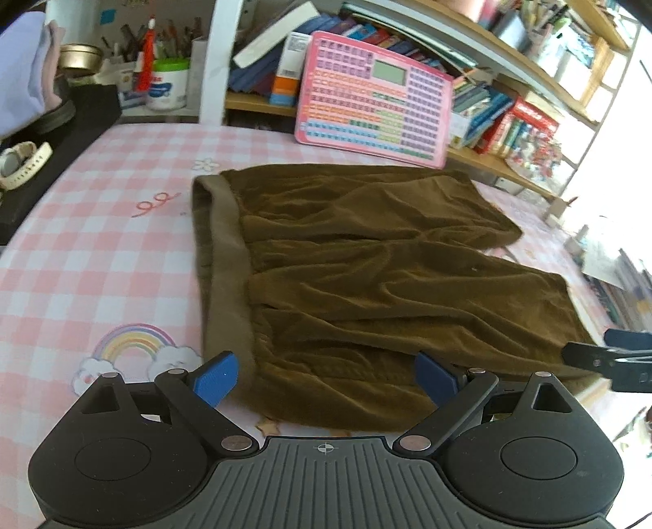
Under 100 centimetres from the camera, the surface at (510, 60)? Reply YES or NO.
YES.

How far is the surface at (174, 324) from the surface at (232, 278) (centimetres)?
5.5 centimetres.

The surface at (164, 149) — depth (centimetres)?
36.1 centimetres.

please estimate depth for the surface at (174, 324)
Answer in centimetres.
20.2 centimetres.

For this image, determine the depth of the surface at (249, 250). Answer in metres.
0.245 metres.

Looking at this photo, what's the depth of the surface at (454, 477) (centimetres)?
4.7 centimetres.

